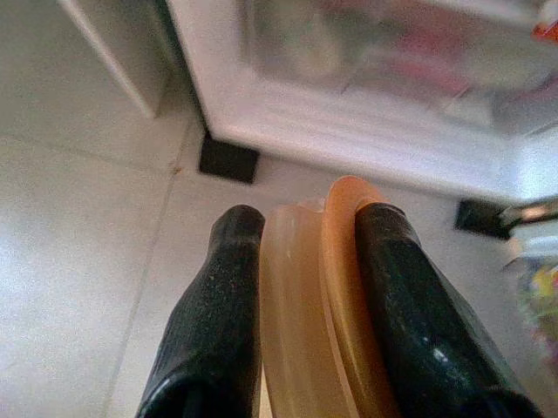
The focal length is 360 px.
How far is the spot at (x=115, y=366) from me, looking through this camera?
A. 63.0 cm
B. 116.1 cm
A
How far off is the spot at (x=89, y=358) from whoever took this picture?
A. 96.8 cm
B. 229.9 cm
C. 62.8 cm
D. 149.2 cm
C
Give me the direct distance from the spot at (x=155, y=162) to the spot at (x=115, y=366).
A. 38.9 cm
B. 55.4 cm
C. 112.0 cm
D. 78.7 cm
A
How distant is the spot at (x=89, y=358) from the spot at (x=405, y=42)?
A. 303.8 cm
B. 75.4 cm
C. 151.4 cm
B
Range to the spot at (x=379, y=374)?
A. 6.2 cm
B. 3.6 cm
A
distance camera the spot at (x=20, y=276)
A. 196.4 cm
B. 93.4 cm
C. 64.4 cm
D. 135.4 cm
C
